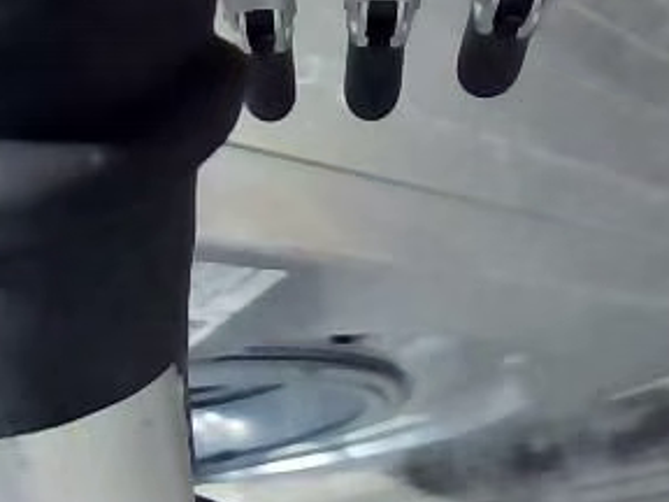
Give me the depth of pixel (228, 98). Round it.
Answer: 7cm.
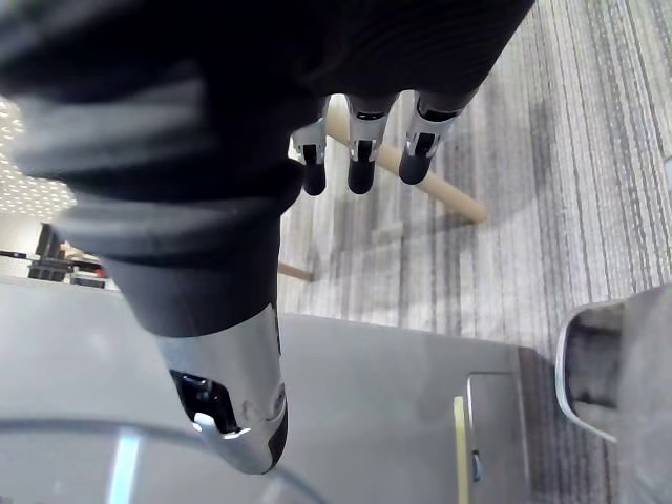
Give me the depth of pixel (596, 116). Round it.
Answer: 56cm.
